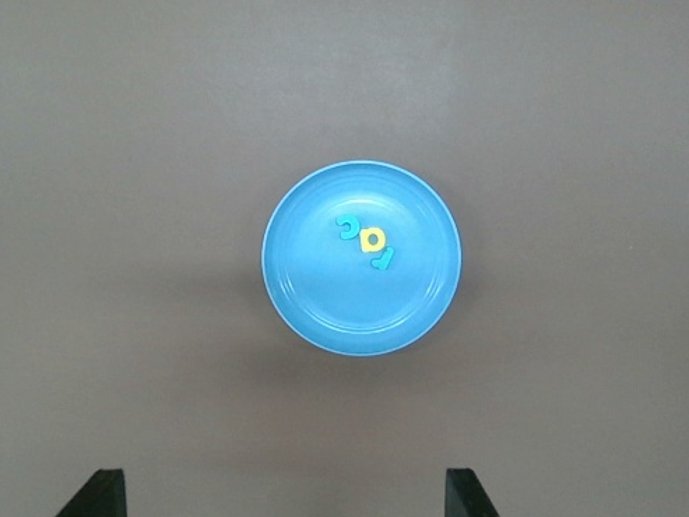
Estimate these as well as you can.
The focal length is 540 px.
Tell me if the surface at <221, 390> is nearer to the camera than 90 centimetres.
yes

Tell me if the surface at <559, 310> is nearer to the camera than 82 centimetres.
yes

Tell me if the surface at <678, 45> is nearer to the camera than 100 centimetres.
yes

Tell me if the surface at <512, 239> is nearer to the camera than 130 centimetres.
yes

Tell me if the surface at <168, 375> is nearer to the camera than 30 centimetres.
no

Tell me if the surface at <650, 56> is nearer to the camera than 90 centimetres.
yes

